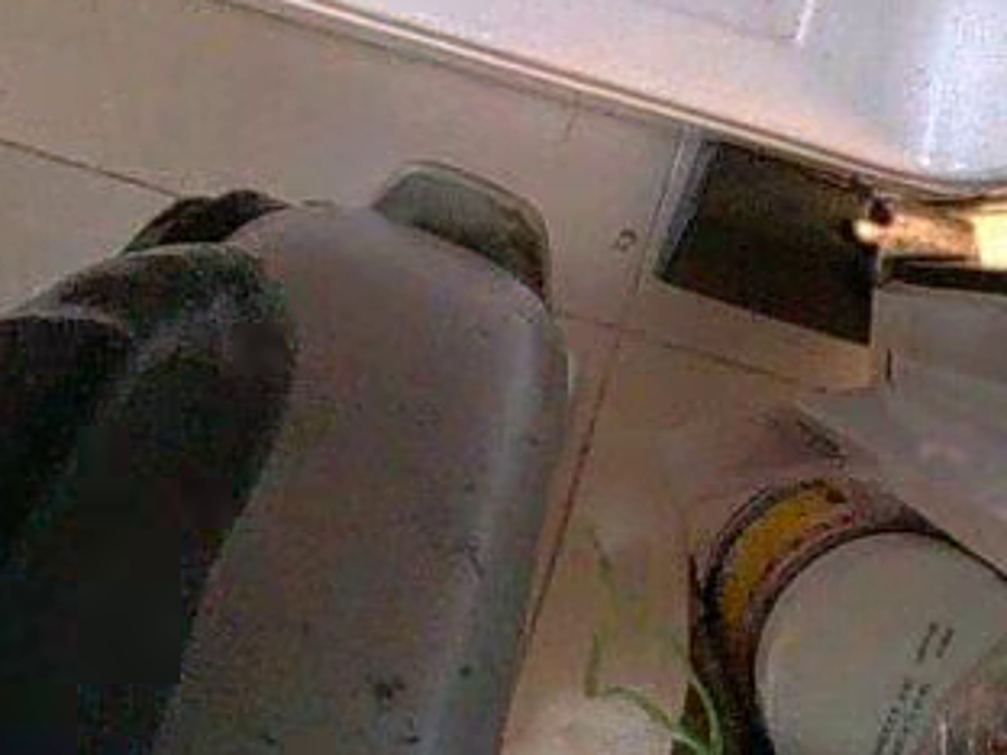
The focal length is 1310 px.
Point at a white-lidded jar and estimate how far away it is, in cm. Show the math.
Pixel: (866, 656)
Edge pixels: (815, 559), (931, 722)
Size in the image = √((931 - 815)² + (722 - 559)²) = 200 px
True size ≈ 7.1 cm
Depth = focal length · true size / size in the image = 1310 · 7.1 / 200 = 46.5 cm
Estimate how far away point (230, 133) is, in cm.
57.5
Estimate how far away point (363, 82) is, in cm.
57.3
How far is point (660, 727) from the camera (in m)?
0.613
